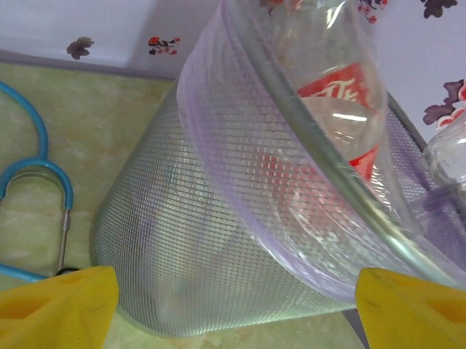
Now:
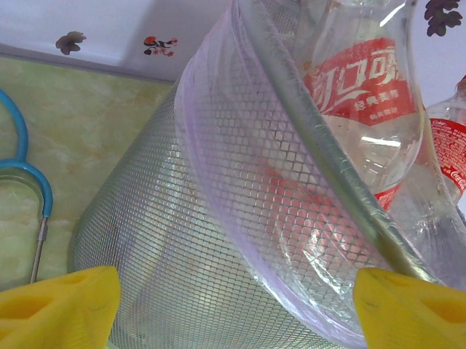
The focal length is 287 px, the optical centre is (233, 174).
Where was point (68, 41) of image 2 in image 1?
[78, 47]
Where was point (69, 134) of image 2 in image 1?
[84, 133]
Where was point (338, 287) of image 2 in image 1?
[321, 238]
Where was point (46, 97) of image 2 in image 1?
[61, 100]
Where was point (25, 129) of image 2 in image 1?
[45, 130]
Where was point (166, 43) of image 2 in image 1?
[169, 43]
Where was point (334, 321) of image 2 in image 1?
[322, 272]
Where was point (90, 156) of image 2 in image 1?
[104, 153]
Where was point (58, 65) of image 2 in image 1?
[70, 69]
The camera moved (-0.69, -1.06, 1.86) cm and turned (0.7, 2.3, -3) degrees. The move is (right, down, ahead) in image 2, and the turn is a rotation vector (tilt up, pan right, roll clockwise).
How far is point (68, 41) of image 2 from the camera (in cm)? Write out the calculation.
In image 1: (78, 47)
Lens distortion: small
Corrected for the turn = (78, 47) rotated by (-0.7, -2.3, 3) degrees = (71, 40)
Disparity in x = 71 - 68 = 3 px, too small to triangulate
Depth ~ 38.6 cm
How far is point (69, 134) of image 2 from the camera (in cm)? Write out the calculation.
In image 1: (84, 133)
Lens distortion: small
Corrected for the turn = (84, 133) rotated by (-0.7, -2.3, 3) degrees = (72, 128)
Disparity in y = 128 - 134 = -6 px, too small to triangulate
Depth ~ 34.4 cm
